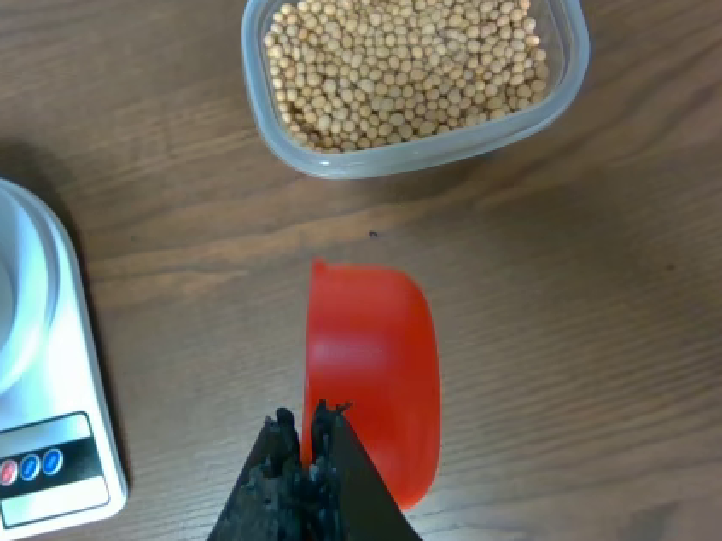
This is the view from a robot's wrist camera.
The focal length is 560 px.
Is the surface at column 681, row 538 in excess of 18 inches from the lens?
no

How far away from the viewer does the surface at column 487, row 16 sit? (Unit: inches)
12

Estimate the real-world distance between the surface at column 151, row 99 and the surface at column 681, row 538. (Unit: inches)
15

Work out how far the surface at column 637, row 485 is from the camera's viewpoint. (Unit: inches)
12

